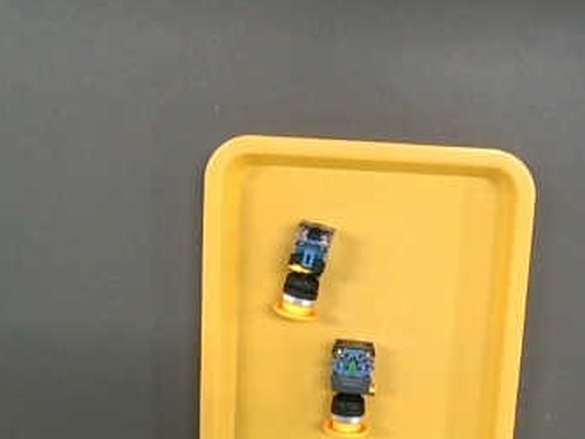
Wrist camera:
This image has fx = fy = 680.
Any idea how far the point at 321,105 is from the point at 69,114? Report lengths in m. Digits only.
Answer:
0.214
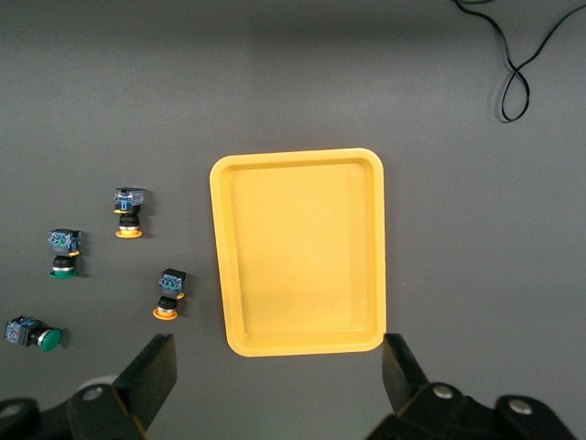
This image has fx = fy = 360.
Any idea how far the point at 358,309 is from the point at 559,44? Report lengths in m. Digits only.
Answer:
0.513
